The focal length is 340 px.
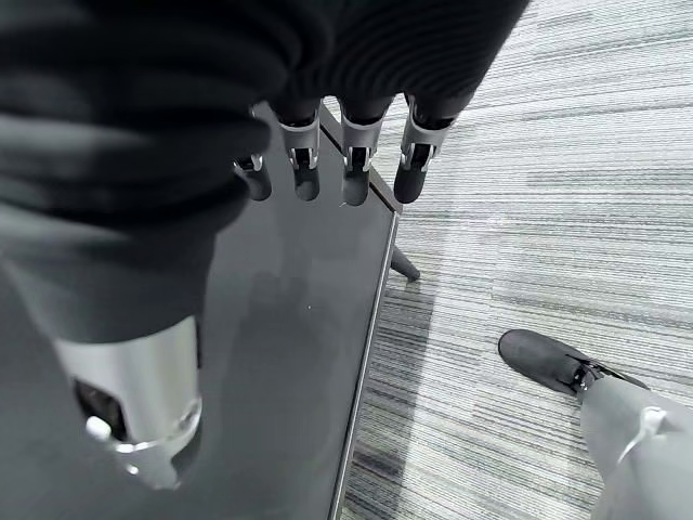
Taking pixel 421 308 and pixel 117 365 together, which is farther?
pixel 421 308

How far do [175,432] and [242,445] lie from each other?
197mm

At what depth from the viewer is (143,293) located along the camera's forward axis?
0.225ft

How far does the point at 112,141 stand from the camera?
0.164ft

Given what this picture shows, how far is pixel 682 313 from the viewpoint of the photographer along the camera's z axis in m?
0.462

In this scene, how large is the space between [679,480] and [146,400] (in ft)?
0.960

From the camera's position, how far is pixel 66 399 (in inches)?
6.44

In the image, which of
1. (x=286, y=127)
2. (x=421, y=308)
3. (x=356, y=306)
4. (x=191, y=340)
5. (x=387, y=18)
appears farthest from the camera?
(x=421, y=308)

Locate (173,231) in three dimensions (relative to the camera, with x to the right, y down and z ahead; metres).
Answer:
(-0.030, -0.009, 0.066)

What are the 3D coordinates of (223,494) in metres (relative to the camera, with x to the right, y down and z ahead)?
(-0.078, 0.161, 0.253)

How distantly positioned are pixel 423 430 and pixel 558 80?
66.2 centimetres

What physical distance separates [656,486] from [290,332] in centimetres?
26.3

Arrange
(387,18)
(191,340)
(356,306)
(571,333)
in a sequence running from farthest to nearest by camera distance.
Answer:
(571,333) > (356,306) > (191,340) > (387,18)

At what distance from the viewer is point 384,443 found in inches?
23.85

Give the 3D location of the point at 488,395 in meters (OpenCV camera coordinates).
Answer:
(0.253, 0.190, 0.545)

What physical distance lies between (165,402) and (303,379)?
24.4 centimetres

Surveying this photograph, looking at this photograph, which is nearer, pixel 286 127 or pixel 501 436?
pixel 286 127

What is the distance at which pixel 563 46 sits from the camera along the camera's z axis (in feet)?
2.037

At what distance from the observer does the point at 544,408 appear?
1.662 feet

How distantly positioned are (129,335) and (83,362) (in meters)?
0.012

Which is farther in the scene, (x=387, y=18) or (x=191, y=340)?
(x=191, y=340)

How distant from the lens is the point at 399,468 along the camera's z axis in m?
0.585

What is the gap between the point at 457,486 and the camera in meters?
0.537
